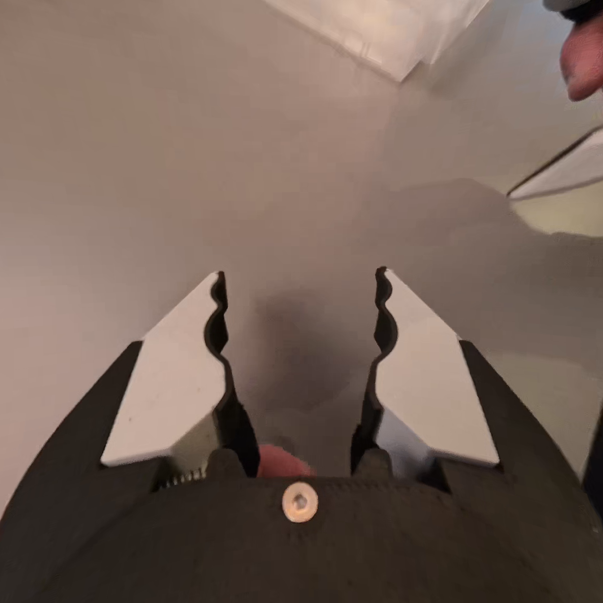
How far off is point column 146, row 1 from whoever took this picture? -> 24.6 cm.
ok so point column 3, row 326 and the bare bench located at column 106, row 141, which one is further away from the camera in this shot -> The bare bench located at column 106, row 141.
Estimate depth: point column 190, row 335. -> 9.1 cm.
What's the spatial distance between point column 146, row 1 and the bare bench located at column 106, row 141? -> 15.0 cm.
What's the depth to point column 29, row 316? -> 16.4 cm.
How much distance lies between point column 190, row 335 and point column 258, row 122, point to point? -> 19.5 cm.
How much distance separates the camera from point column 342, row 215? -> 20.2 cm.
the depth at point column 190, row 424? -> 6.5 cm.
